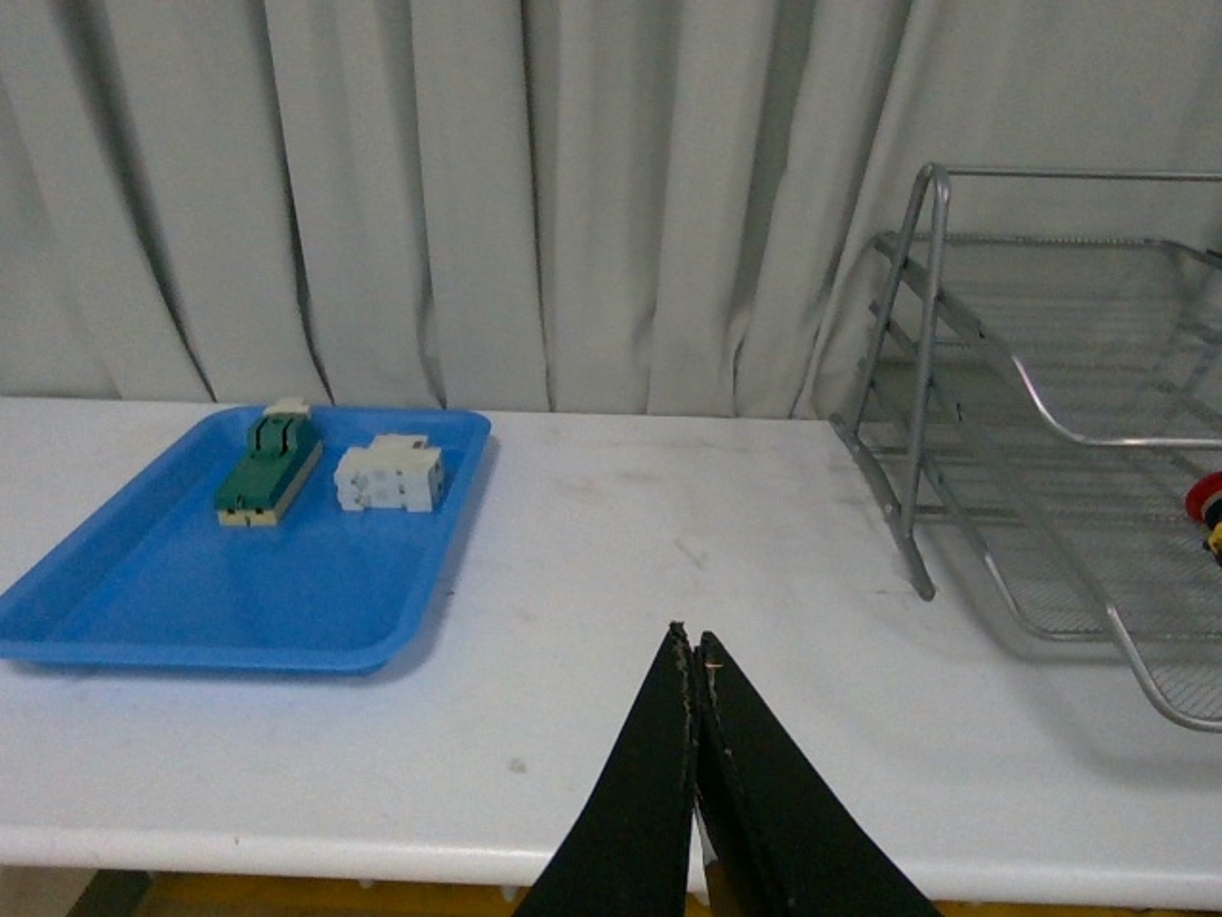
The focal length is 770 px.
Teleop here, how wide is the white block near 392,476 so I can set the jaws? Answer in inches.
3.4
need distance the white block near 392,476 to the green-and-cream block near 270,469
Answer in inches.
4.5
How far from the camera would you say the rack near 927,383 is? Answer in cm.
53.2
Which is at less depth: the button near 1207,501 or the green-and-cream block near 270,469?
button
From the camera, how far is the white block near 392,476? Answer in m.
0.614
